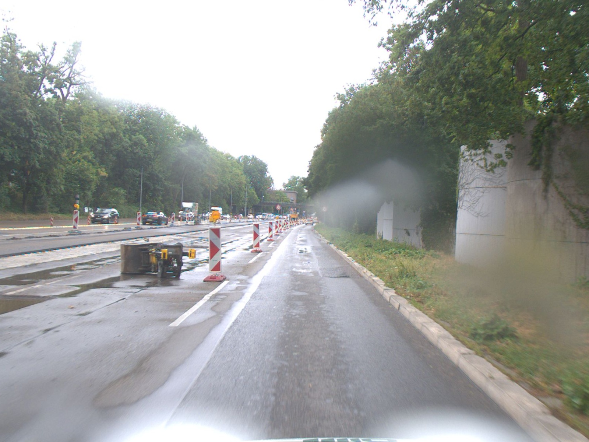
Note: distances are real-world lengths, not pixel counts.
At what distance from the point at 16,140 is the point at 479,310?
45.9m

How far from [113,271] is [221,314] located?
7.25 metres

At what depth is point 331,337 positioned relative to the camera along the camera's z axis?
7.79 metres

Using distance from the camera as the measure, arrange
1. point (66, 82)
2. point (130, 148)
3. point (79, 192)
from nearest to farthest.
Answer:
point (66, 82)
point (79, 192)
point (130, 148)

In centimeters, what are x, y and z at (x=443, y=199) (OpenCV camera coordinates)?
(702, -97, 2774)

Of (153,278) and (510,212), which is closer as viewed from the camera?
(153,278)

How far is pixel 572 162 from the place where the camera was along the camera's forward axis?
1439 cm

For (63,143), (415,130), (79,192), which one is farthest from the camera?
(79,192)

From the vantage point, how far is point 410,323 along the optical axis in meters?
8.95

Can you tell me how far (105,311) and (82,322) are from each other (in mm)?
1054

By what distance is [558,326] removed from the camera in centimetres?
748

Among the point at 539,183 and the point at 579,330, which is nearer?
the point at 579,330

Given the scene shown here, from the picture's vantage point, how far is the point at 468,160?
20608 mm

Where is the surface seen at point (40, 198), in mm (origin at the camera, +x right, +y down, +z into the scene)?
(-23594, -2003, 56229)

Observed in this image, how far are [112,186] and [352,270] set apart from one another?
68.1 metres

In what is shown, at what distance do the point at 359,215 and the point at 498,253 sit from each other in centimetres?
3122

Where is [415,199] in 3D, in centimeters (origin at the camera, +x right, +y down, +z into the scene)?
(549, -95, 2669)

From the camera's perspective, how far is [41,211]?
56.2 metres

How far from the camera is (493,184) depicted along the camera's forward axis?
19.4 metres

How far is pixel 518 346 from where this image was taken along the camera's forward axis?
6235mm

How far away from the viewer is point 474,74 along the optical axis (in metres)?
14.1

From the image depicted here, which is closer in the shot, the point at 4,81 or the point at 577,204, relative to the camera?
the point at 577,204

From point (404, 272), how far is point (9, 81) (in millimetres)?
41005
